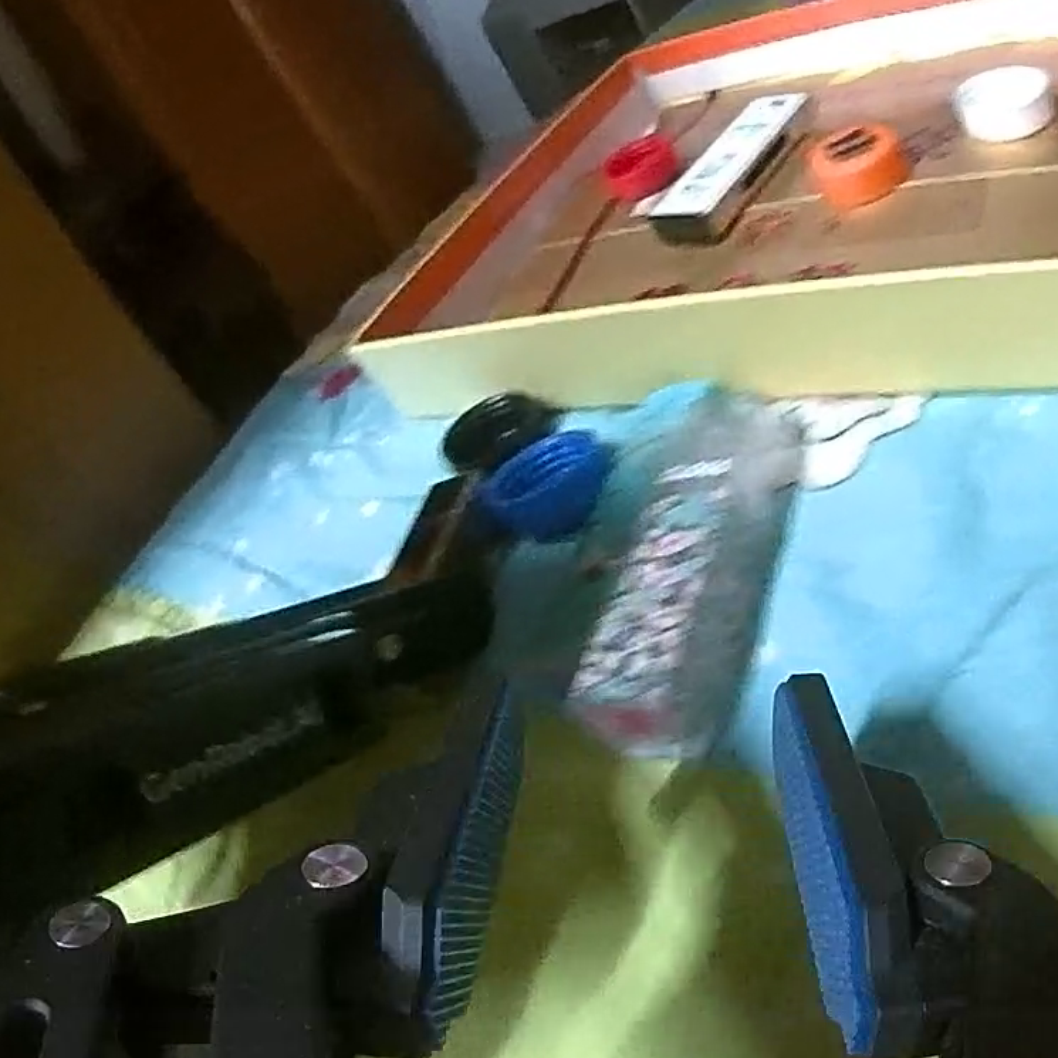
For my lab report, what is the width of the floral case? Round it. 0.03 m
